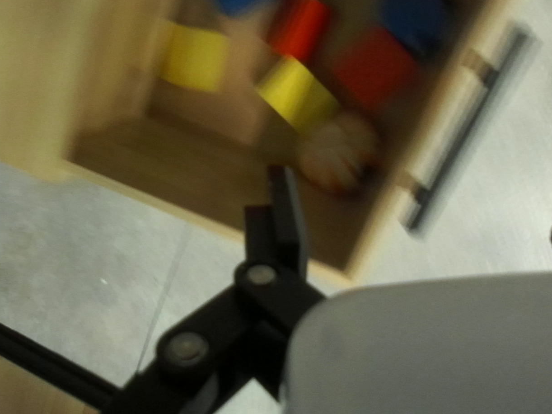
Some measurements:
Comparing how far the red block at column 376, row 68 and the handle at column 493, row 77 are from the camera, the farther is the red block.
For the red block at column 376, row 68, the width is 4.3 cm.
